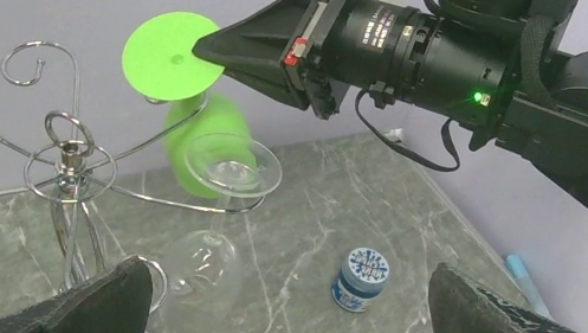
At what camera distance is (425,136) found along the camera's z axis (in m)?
1.010

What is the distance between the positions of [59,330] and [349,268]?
0.593 metres

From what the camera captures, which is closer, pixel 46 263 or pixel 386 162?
pixel 46 263

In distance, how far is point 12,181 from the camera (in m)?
0.702

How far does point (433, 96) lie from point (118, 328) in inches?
9.51

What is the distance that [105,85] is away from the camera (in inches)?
26.69

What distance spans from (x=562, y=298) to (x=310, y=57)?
69.6 centimetres

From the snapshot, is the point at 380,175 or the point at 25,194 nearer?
the point at 25,194

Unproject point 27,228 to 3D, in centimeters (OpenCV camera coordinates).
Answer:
(-34.9, 8.2, 67.4)

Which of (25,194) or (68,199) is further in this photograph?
(25,194)

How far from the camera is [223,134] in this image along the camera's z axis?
0.375 meters

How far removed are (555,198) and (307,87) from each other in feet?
1.987

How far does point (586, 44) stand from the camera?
0.709 meters

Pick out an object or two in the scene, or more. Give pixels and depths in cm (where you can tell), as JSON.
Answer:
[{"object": "rack", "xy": [64, 158], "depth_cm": 33.2}, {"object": "clear glass", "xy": [210, 264]}, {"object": "wine glass", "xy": [206, 140]}]

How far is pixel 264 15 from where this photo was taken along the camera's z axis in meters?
0.351

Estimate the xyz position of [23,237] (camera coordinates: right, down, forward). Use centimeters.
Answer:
(-35.0, 9.2, 66.2)

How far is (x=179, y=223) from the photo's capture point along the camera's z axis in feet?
2.427

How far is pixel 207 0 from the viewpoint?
664mm
